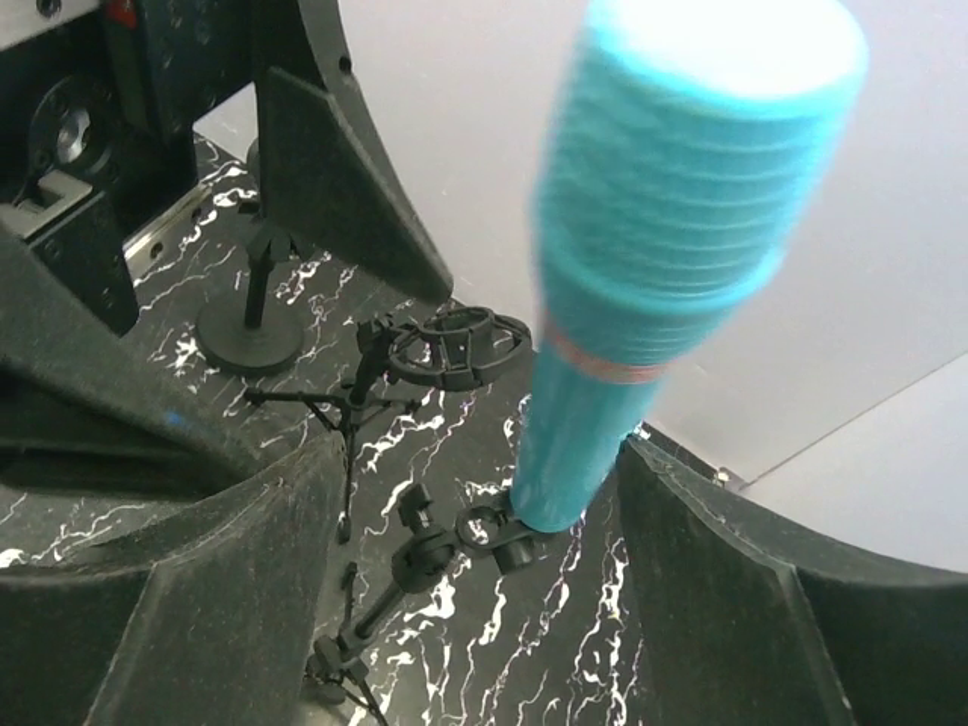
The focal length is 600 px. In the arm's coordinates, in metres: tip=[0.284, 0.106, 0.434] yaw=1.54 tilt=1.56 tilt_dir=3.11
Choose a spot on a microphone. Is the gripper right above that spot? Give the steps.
Microphone: pixel (704, 112)
Where the gripper would land: (478, 447)
Offset right in the image ≈ -0.004 m
Offset up in the image ≈ -0.004 m
Image right, in the arm's axes = (cos(yaw), sin(yaw)) = (cos(1.54), sin(1.54)) = (0.031, 1.000)
Image up, in the arm's axes = (-sin(yaw), cos(yaw)) = (-1.000, 0.031)
Move = offset right * image right + offset up * image up = -0.004 * (0.031, 1.000) + (-0.004) * (-1.000, 0.031) = (0.004, -0.004) m
Target = tip + move = (0.284, 0.106) + (0.004, -0.004) = (0.288, 0.102) m
Distance to move = sqrt(0.004^2 + (-0.004)^2) = 0.006 m
Lined up (within 0.02 m)? 0.006 < 0.02, so yes
